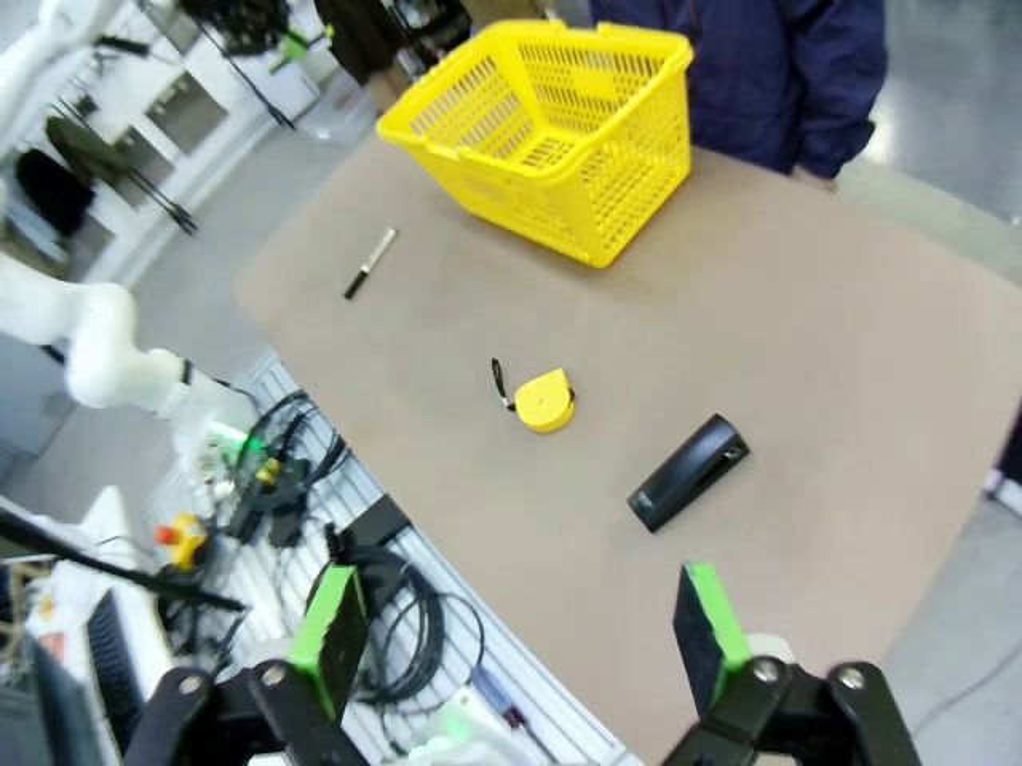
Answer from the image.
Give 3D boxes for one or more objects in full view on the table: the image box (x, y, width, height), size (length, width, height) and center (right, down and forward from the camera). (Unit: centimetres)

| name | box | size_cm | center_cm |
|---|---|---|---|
| black stapler | [628, 415, 123, 116] | [11.0, 3.5, 5.1] | [15.7, 8.4, 48.6] |
| yellow tape measure | [492, 359, 83, 73] | [8.9, 6.5, 2.5] | [2.6, 2.2, 61.0] |

